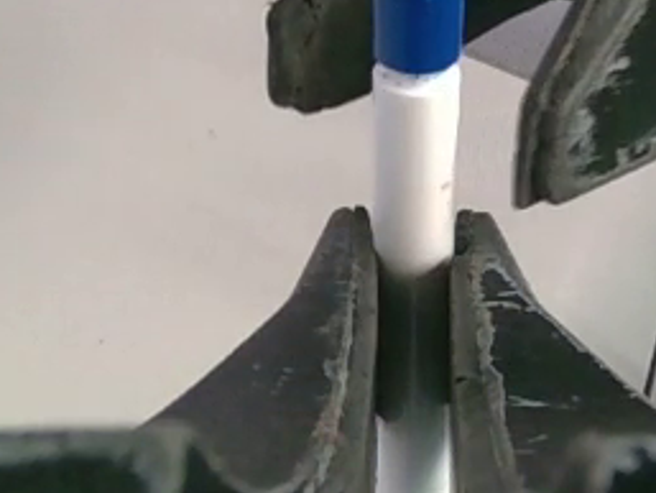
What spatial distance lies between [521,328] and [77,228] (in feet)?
1.872

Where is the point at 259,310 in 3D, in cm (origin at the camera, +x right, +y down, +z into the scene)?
(-3.7, 3.4, 63.1)

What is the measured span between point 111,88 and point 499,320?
2.131ft

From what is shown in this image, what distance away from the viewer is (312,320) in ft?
0.342

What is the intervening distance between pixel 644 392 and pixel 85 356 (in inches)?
12.29

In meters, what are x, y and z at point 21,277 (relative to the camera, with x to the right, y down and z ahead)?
(-0.165, 0.014, 0.620)

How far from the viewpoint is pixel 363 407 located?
8.5cm

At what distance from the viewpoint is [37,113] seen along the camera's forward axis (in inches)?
27.46

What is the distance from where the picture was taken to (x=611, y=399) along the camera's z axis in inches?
3.32

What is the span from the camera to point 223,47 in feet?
2.508

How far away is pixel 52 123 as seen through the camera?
696 mm

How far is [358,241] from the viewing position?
0.127 meters

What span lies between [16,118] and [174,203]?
11.6 centimetres

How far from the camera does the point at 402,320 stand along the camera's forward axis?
104 mm

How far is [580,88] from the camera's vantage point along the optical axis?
0.379 ft

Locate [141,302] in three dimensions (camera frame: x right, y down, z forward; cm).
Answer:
(-10.0, 2.9, 62.2)
